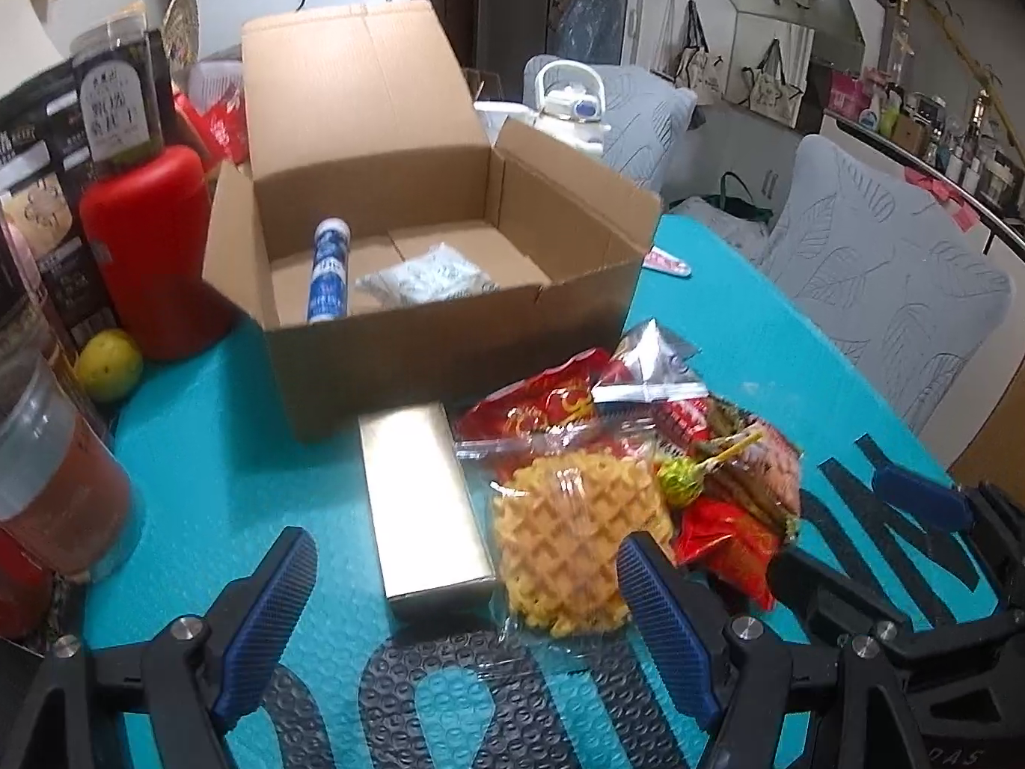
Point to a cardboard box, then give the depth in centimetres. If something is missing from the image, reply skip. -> (464,343), 24.9 cm
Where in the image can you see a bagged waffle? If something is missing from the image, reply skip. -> (568,546)
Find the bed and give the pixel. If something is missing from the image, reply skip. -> skip
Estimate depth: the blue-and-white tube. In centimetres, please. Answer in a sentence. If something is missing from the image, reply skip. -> The blue-and-white tube appears at a camera distance of 33.1 cm.
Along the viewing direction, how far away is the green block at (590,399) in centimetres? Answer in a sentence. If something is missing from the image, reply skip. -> skip
